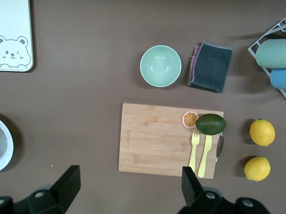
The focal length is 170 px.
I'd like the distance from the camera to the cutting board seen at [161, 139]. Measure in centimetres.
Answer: 57.6 centimetres.
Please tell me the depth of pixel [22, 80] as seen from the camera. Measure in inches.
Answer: I'd say 22.6 inches.
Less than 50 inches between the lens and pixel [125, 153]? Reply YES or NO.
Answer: YES
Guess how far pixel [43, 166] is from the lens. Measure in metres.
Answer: Close to 0.616 metres.
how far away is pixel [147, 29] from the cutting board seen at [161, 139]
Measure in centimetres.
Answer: About 35.8 centimetres.
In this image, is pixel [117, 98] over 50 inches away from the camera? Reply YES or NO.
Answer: NO
